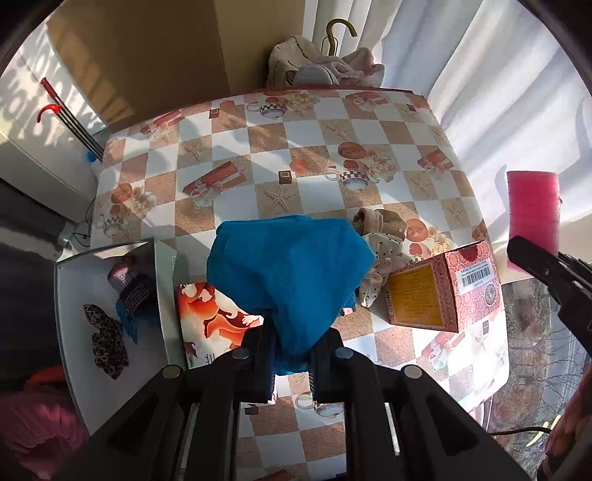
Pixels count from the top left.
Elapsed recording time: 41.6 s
Point (369,229) or point (285,200), which one's closer? Tell me briefly.

The nearer one is point (369,229).

Compute the depth of the crumpled blue cloth located at (289,274) in camera coordinates. Answer in a sentence.

The crumpled blue cloth located at (289,274) sits about 8.8 cm away.

At what distance from the camera does the spot located at (211,322) appear? Tell me briefly.

I'd say 22.8 cm.

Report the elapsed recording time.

The elapsed recording time is 41.6 s.

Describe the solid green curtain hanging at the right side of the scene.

The curtain on the right is white, not green.

Do you think the polka-dot beige cloth located at (381,259) or the checkered table located at (296,148) is closer to the camera? Tell me briefly.

The polka-dot beige cloth, it seems.

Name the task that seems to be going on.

sorting or tidying cloths

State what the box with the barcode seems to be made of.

It seems to be made of cardboard.

